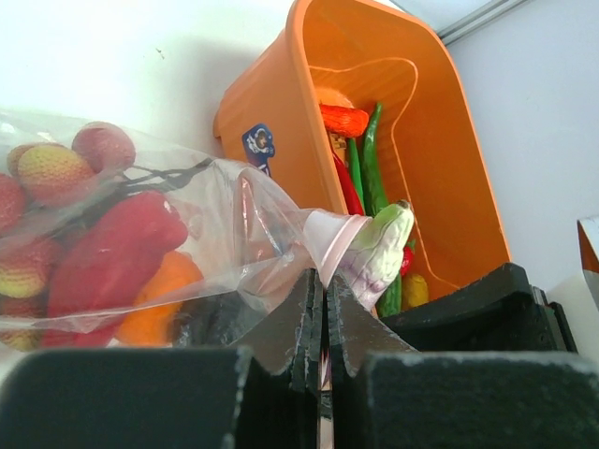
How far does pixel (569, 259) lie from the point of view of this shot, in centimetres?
Roughly 65.4 centimetres from the viewpoint.
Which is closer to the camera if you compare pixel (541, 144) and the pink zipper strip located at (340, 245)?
The pink zipper strip located at (340, 245) is nearer.
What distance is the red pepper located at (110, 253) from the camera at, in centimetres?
About 25.5 centimetres.
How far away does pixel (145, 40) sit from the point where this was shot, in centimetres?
41.4 centimetres or so.
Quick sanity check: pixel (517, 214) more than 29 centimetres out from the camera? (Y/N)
Y
